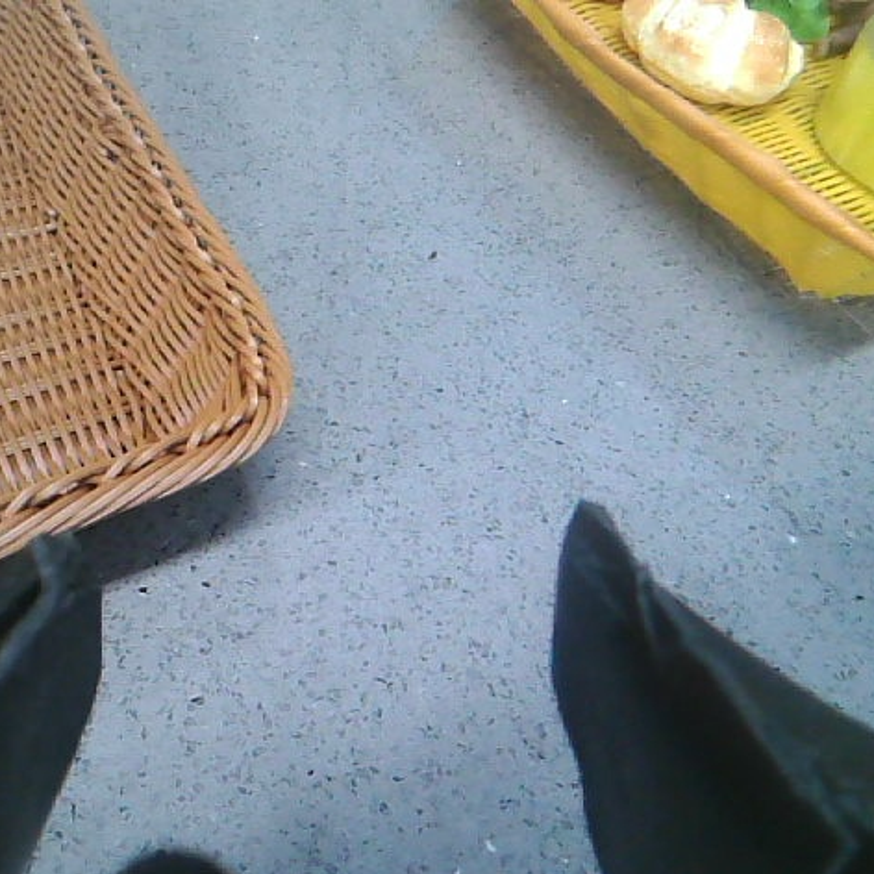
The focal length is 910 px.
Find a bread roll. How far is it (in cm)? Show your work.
Location: (715, 50)
Edge pixels: (637, 52), (802, 52)
Size in the image = 802 - 637 = 165 px
Physical size ≈ 8.1 cm
Depth = focal length * physical size / size in the image = 910 * 8.1 / 165 = 44.7 cm
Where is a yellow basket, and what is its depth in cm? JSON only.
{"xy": [752, 162], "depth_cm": 35.9}
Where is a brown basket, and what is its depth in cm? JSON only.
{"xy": [17, 341], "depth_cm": 33.3}
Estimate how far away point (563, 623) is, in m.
0.110
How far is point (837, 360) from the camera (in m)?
0.380
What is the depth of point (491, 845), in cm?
25.1
